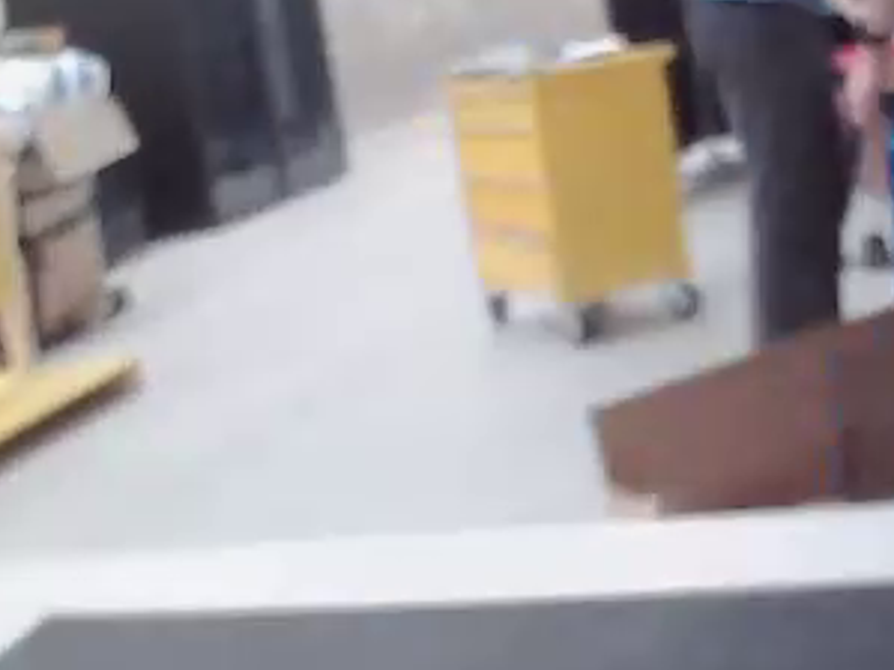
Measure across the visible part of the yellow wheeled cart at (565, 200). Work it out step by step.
Actual size ≈ 68.0 cm
Opposite edges: (469, 215), (680, 184)
Apparent size = sqrt((680 - 469)^2 + (215 - 184)^2) = 213 px
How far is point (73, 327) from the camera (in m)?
6.206
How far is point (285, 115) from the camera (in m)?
7.733
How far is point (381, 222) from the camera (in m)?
7.266
